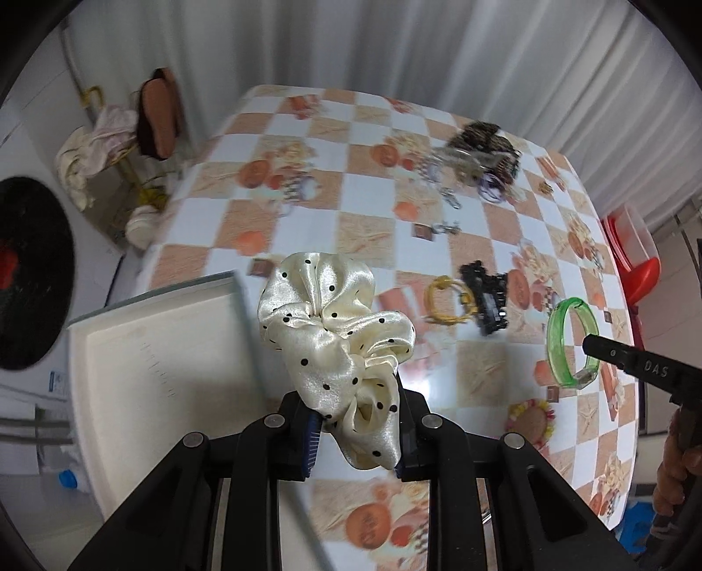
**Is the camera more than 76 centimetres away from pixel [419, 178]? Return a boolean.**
False

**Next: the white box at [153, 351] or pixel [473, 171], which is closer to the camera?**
The white box at [153, 351]

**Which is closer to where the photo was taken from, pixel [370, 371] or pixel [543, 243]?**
Pixel [370, 371]

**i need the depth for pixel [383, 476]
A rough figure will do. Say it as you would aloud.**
Twenty centimetres

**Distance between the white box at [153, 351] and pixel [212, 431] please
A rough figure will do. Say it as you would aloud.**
Nine centimetres

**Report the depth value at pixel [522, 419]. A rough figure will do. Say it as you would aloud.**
Twenty-three centimetres

